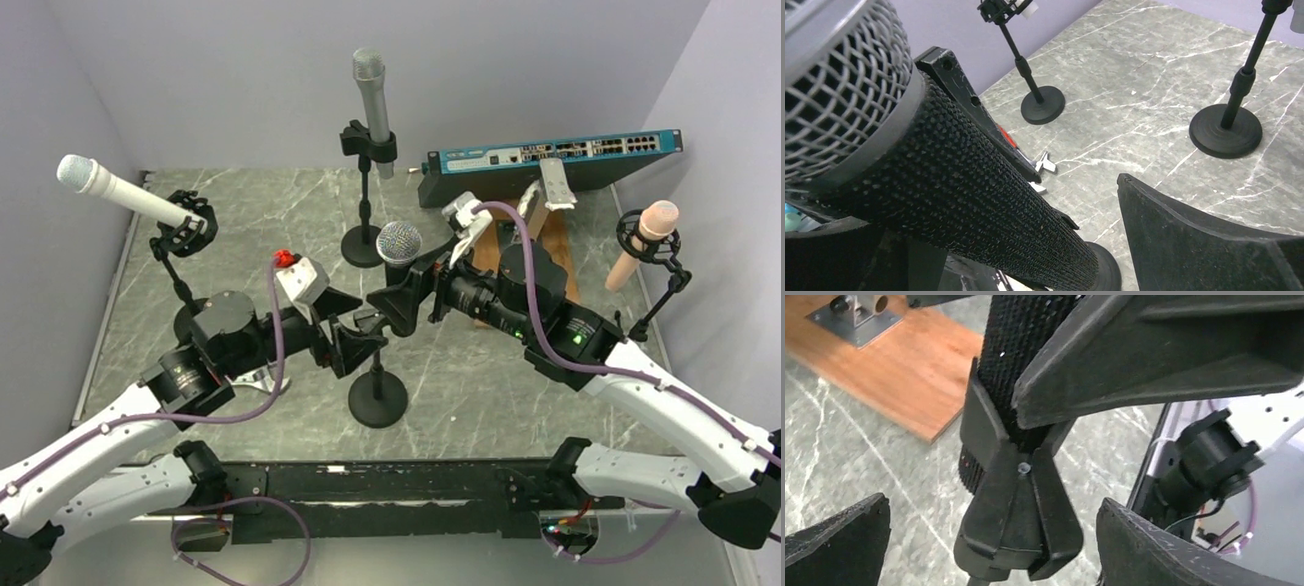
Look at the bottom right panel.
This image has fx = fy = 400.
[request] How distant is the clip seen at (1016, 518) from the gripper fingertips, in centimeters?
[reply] ~3.1 cm.
